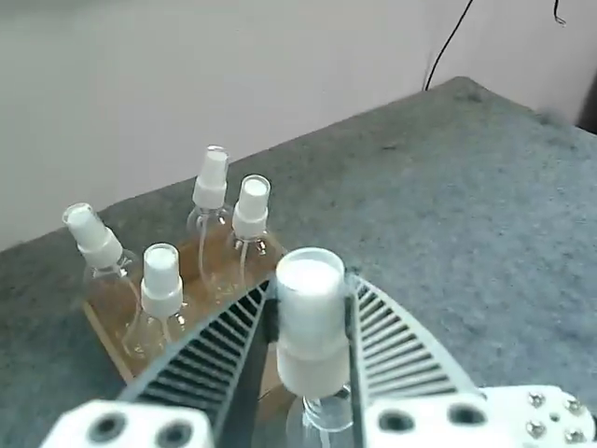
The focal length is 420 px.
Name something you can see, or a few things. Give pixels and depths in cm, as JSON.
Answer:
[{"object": "box", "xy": [105, 328], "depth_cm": 32.9}]

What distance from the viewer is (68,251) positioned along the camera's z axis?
0.430m

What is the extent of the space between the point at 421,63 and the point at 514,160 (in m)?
0.190

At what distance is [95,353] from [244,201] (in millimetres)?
178

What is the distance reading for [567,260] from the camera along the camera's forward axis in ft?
1.326

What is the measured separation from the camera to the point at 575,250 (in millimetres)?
415

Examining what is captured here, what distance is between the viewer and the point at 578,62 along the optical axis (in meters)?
0.816

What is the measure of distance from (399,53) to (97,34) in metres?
0.380

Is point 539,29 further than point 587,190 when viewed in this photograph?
Yes

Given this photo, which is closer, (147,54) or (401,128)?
(147,54)

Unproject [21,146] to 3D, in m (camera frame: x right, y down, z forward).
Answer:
(-0.252, -0.071, 0.386)

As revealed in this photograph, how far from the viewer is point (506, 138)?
579mm

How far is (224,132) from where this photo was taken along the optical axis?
0.492 metres

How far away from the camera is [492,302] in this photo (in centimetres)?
36.9

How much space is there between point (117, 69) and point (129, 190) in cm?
13.2

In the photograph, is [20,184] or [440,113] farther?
[440,113]

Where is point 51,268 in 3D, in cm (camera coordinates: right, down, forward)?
(-24.0, 4.4, 41.3)

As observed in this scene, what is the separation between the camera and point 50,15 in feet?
1.123
